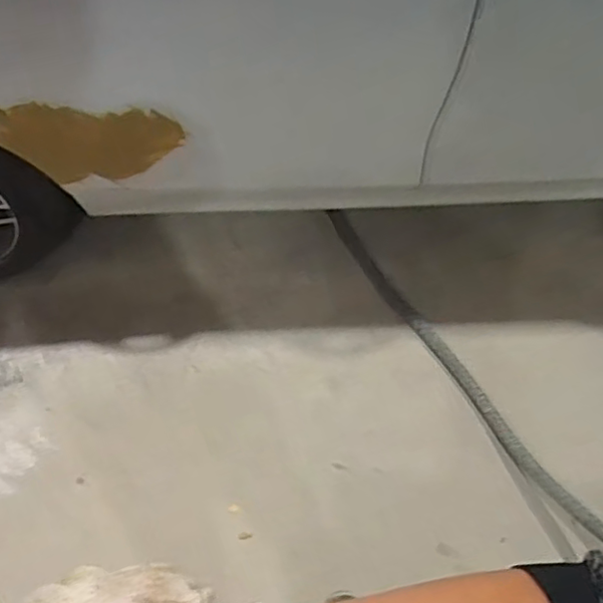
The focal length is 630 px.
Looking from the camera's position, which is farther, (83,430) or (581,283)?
(581,283)

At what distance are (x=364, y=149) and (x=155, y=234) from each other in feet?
2.074

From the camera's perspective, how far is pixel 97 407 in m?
1.473

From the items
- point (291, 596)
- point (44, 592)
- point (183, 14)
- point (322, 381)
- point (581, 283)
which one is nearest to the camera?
point (44, 592)

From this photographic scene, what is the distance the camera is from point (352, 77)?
1.222 meters

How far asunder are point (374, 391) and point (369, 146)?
0.582 meters

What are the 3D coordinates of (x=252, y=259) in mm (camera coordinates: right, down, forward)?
(-145, -101, 1734)

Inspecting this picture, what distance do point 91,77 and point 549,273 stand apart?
1.290 m

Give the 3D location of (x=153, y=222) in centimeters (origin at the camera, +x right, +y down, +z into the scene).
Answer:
(-40.1, -19.7, 167.2)

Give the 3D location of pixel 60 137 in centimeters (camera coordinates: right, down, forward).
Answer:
(-47.4, -31.0, 122.1)

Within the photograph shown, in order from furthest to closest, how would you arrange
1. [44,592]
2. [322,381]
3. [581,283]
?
[581,283] > [322,381] > [44,592]

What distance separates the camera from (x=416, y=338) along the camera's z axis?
5.427 feet

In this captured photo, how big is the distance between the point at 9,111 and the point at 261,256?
0.759 metres

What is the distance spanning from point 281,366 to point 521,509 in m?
0.643

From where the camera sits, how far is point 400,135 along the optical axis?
1300 millimetres

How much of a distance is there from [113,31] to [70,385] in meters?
0.804

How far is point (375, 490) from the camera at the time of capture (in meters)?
1.472

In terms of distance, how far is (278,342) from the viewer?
1.689 m

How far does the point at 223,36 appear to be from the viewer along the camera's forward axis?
119.5cm

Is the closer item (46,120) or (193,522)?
(46,120)

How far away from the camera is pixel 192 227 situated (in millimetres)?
1693

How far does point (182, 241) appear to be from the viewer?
1697mm

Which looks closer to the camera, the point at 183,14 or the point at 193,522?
the point at 183,14
